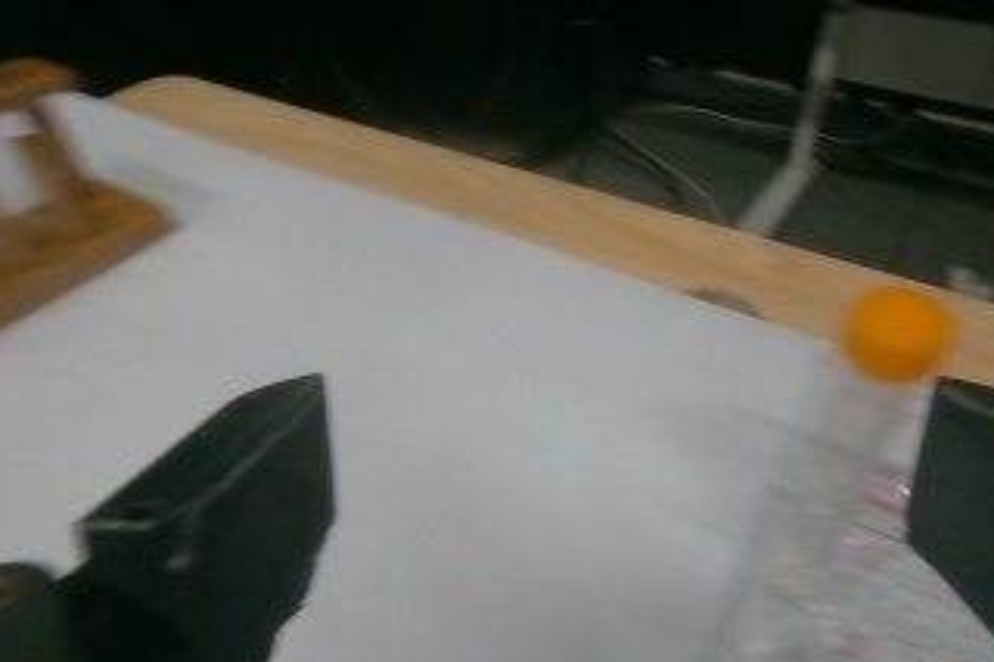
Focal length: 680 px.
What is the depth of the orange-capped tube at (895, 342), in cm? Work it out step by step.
Real size ≈ 2.1 cm
Endpoints: (882, 381), (913, 290)
Size in pixels = sqrt((913 - 882)^2 + (381 - 290)^2) = 96 px
Depth = focal length * real size / size in pixels = 680 * 2.1 / 96 = 14.9 cm
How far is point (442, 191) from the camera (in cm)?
45.4
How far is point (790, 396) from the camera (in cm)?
28.9
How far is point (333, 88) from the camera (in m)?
1.538
